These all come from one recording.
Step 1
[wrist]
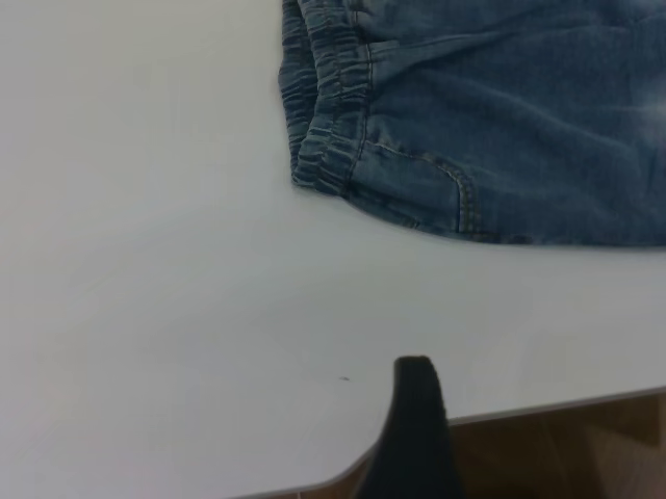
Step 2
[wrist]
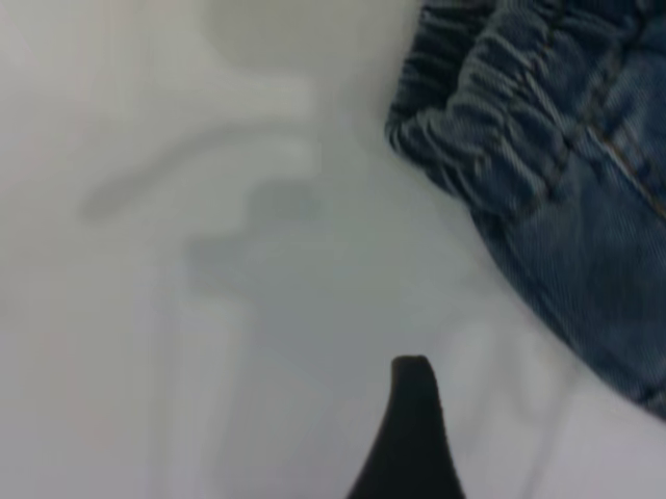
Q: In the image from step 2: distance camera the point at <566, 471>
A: It's 21.9 centimeters away.
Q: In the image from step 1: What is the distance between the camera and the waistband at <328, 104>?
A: Looks like 43.3 centimeters.
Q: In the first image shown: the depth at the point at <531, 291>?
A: It's roughly 41.6 centimeters from the lens.
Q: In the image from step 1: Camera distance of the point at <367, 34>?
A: I'd estimate 43.2 centimeters.
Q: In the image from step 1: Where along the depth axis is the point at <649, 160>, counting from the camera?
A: The camera is 42.8 centimeters from the point at <649, 160>.
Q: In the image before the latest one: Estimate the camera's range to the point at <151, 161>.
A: It's roughly 45.2 centimeters from the lens.
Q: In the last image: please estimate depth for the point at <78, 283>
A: The camera is 19.4 centimeters from the point at <78, 283>.
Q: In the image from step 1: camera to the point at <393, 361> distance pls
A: Depth: 39.7 centimeters.
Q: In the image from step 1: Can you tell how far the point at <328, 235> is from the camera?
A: Its depth is about 43.6 centimeters.
